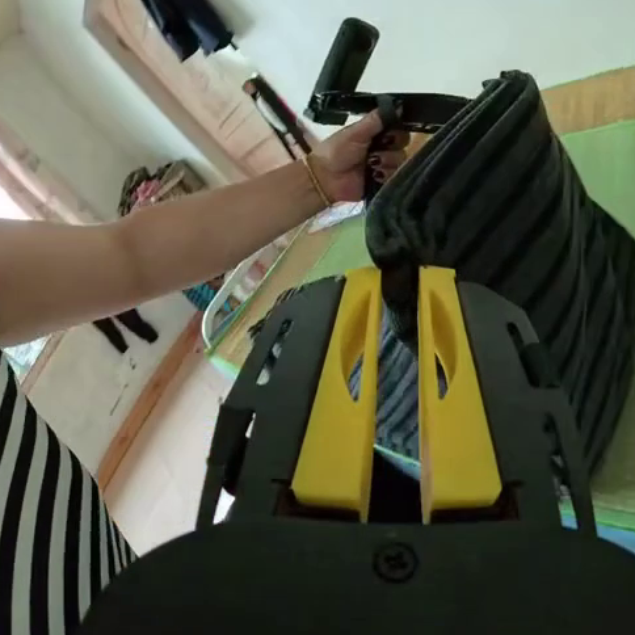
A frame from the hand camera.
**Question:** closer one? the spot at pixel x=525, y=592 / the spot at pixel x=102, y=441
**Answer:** the spot at pixel x=525, y=592

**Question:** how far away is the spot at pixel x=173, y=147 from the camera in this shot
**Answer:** 273.1 cm

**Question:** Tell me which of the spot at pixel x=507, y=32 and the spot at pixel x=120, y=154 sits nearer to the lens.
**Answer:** the spot at pixel x=507, y=32

